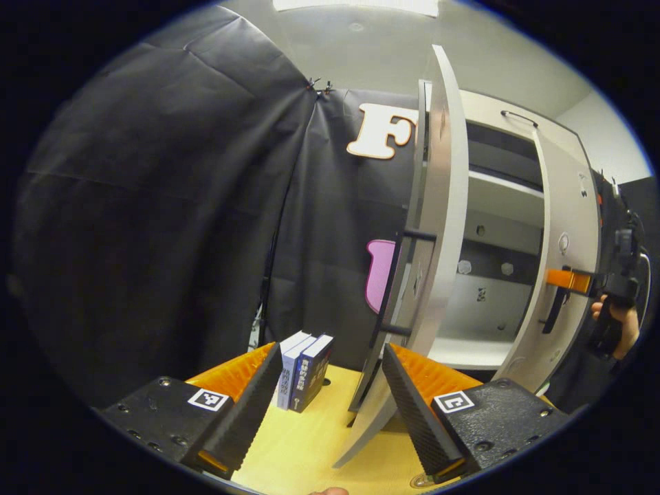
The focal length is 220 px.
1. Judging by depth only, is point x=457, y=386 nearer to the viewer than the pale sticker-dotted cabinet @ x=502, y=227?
Yes.
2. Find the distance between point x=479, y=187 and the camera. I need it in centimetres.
40.0 centimetres.
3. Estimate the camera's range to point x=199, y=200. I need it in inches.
17.1 inches.
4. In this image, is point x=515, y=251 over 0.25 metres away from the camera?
Yes.
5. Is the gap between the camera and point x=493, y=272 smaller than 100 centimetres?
Yes.
